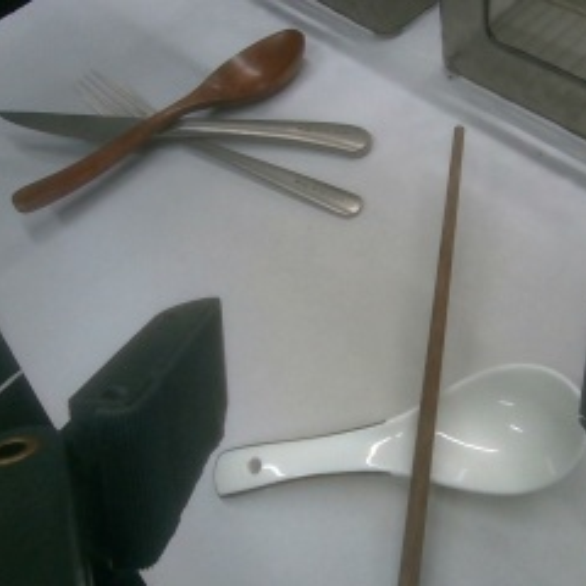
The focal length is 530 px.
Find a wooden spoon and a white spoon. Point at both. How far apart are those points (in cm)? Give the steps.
Wooden spoon: at (257, 72), depth ≈ 29.8 cm
White spoon: at (509, 433), depth ≈ 18.1 cm
Gap across the image ≈ 20.3 cm
Depth gap = 29.8 − 18.1 = 11.7 cm
Distance = √(gap across the image² + depth gap²) = √(20.3² + 11.7²) = 23.4 cm
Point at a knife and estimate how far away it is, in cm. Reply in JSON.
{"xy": [343, 140], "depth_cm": 27.3}
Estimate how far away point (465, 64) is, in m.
0.27
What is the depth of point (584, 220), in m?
0.23
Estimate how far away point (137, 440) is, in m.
0.06
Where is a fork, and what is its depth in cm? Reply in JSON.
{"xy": [113, 101], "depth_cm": 33.0}
